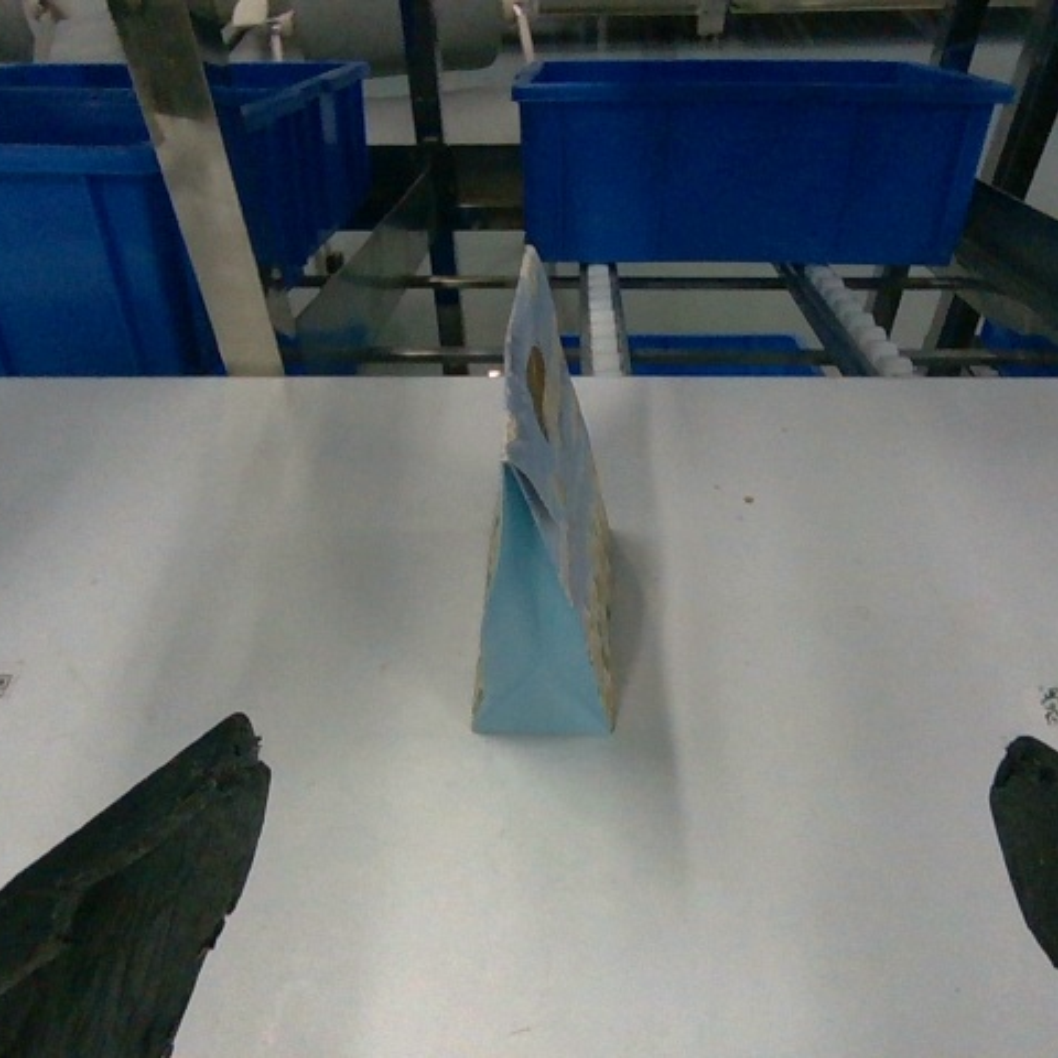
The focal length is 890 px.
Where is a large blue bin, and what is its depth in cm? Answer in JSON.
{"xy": [655, 159], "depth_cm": 84.2}
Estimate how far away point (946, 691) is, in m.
0.372
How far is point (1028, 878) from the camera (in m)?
0.094
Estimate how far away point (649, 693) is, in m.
0.373
